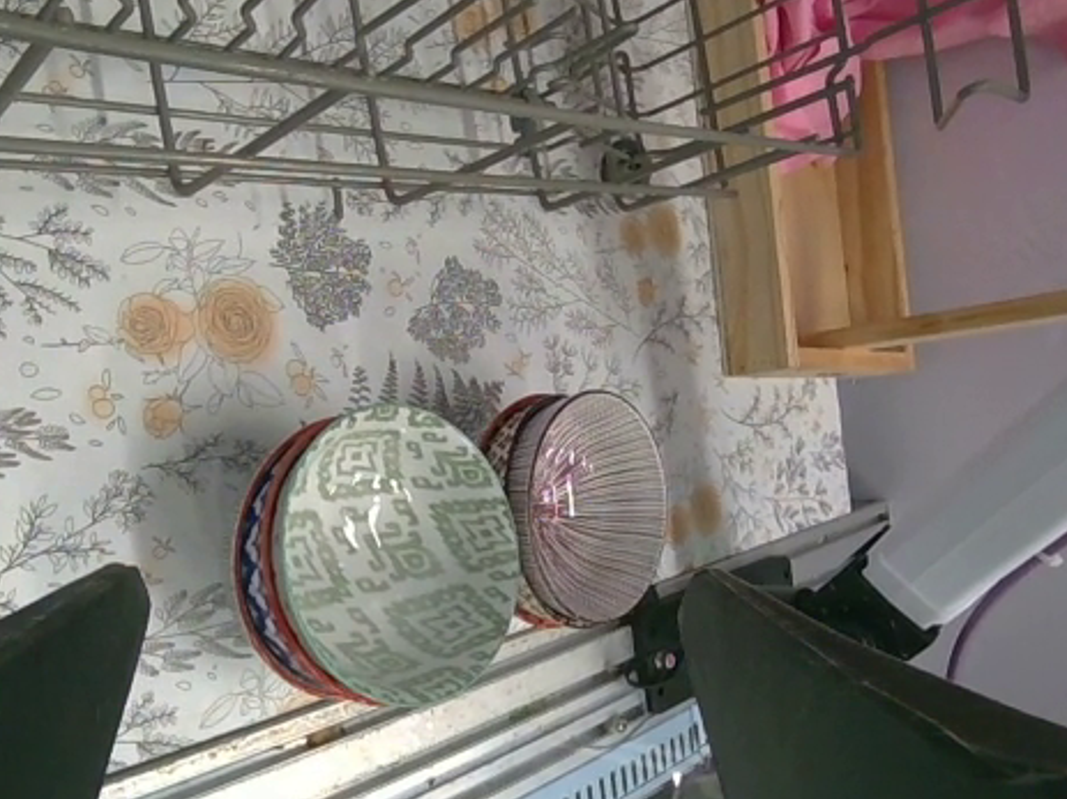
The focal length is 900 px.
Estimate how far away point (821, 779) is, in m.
0.10
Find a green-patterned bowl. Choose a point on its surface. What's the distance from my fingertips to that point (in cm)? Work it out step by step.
Where the fingertips would meet: pixel (411, 573), depth: about 14.9 cm
Green-patterned bowl: pixel (392, 539), depth: about 40.2 cm
Forward = object depth - fingertip depth = 40.2 - 14.9 = 25.3 cm
Right of the fingertips: about -1.5 cm
Down from the fingertips: about 1.6 cm
Distance = sqrt(forward^2 + right^2 + down^2) = sqrt(25.3^2 + (-1.5)^2 + 1.6^2) = 25.4 cm
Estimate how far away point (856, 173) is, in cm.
80.7
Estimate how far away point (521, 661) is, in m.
0.52
